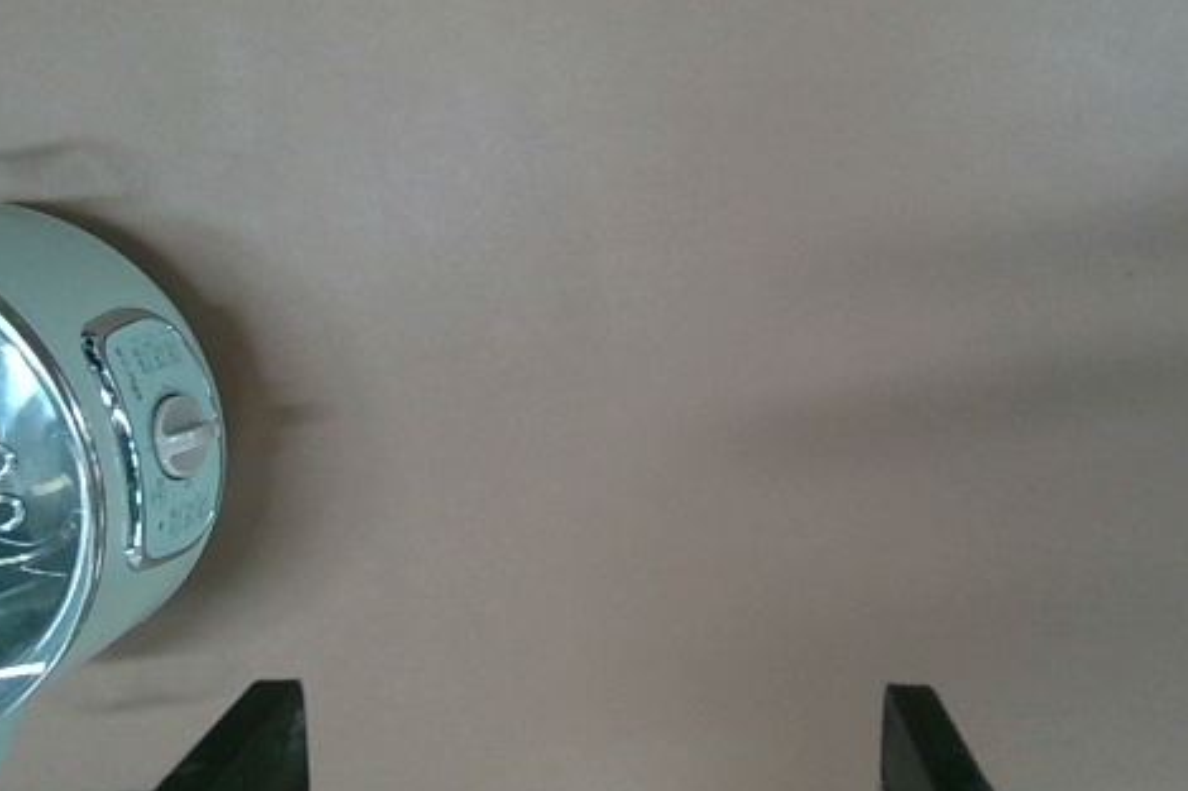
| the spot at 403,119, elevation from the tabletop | 0.0 centimetres |
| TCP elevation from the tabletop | 37.9 centimetres |
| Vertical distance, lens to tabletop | 53.0 centimetres |
